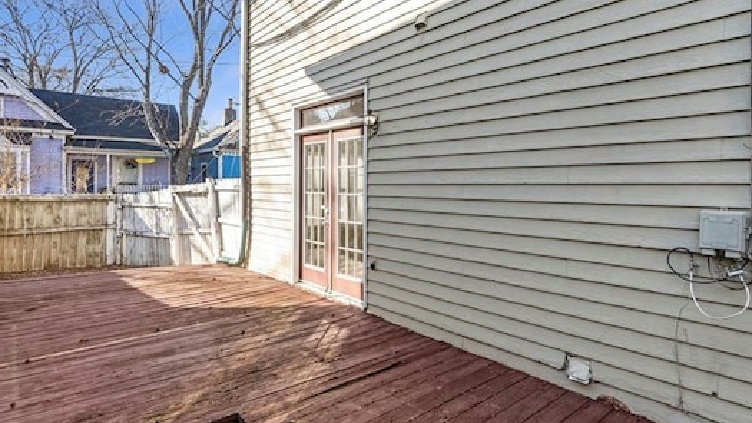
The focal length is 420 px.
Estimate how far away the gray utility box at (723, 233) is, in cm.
192.4
